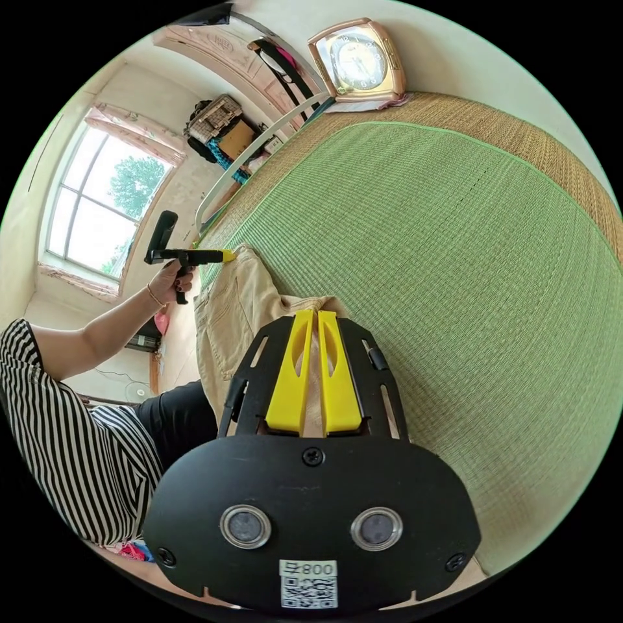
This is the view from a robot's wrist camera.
From the viewpoint of this photo, point (386, 311) is 19.8 centimeters away.
Point (386, 311) and point (401, 314) sit about 1.7 centimeters from each other.
Point (453, 450) appears at a camera distance of 11.9 centimeters.
In this image, the depth of point (177, 365) is roughly 189.1 centimeters.
Seen from the camera, point (401, 314) lies at a depth of 18.8 centimeters.
The depth of point (459, 320) is 15.2 centimeters.
